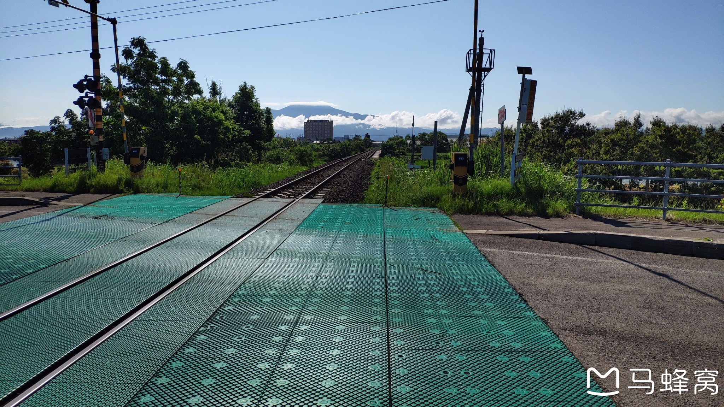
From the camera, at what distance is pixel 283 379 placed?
3.13m

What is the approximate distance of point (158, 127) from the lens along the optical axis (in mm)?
26984

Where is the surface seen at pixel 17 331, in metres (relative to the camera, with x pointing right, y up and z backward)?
(-3.10, -1.15, -3.88)

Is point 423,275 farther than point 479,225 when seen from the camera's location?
No

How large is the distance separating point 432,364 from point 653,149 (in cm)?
4853

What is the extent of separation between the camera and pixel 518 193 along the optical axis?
11156mm

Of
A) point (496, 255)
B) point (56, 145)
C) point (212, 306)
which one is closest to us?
point (212, 306)

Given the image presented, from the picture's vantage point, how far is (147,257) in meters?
6.34

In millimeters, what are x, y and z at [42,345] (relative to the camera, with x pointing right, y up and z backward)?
(-2675, -1190, -3605)

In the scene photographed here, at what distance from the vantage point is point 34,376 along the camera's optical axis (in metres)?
3.14

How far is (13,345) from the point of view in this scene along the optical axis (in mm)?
3607

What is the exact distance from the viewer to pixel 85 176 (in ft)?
45.9

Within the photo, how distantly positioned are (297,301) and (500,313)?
214 centimetres

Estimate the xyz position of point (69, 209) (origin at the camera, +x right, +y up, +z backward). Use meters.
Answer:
(-7.10, -0.15, -10.47)

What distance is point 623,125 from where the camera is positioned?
166 ft

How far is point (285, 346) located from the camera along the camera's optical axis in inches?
143

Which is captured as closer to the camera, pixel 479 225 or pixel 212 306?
pixel 212 306

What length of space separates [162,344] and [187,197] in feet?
32.7

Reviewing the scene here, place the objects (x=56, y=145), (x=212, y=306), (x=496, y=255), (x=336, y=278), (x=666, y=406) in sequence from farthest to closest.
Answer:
(x=56, y=145), (x=496, y=255), (x=336, y=278), (x=212, y=306), (x=666, y=406)

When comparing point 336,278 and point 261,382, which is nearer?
point 261,382

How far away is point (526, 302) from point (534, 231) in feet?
11.6

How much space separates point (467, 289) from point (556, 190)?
292 inches

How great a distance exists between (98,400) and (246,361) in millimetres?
999
